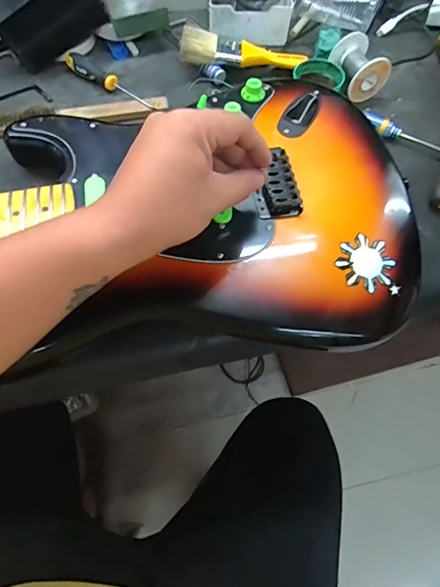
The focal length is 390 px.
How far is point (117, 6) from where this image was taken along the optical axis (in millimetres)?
485

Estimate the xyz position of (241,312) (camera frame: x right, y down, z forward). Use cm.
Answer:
(1.8, 1.6, 32.6)

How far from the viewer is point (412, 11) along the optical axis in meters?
0.550

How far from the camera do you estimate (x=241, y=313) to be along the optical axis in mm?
326

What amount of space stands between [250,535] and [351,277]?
356 millimetres

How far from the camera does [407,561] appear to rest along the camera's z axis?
28.40 inches

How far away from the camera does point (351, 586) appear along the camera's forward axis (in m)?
0.788

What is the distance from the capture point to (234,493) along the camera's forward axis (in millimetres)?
517

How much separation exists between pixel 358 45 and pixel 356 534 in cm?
88.8

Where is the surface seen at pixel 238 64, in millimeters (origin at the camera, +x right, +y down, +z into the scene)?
(23, -286, 488)

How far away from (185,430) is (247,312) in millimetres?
782

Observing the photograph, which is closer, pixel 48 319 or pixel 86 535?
pixel 48 319

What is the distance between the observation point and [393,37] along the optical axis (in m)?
0.557

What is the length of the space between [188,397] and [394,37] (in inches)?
34.06

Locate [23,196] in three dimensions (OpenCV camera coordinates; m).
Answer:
(-0.177, -0.087, 0.352)

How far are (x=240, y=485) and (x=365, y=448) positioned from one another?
0.499 meters

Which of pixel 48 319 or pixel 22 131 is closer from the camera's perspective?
pixel 48 319

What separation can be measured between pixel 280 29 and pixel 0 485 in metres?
0.691

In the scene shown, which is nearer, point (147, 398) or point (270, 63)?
point (270, 63)

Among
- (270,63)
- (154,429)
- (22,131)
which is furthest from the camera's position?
(154,429)

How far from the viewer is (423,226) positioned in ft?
1.349

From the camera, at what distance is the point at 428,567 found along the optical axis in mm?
685

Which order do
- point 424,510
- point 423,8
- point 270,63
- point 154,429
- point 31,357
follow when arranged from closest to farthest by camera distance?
point 31,357
point 270,63
point 423,8
point 424,510
point 154,429
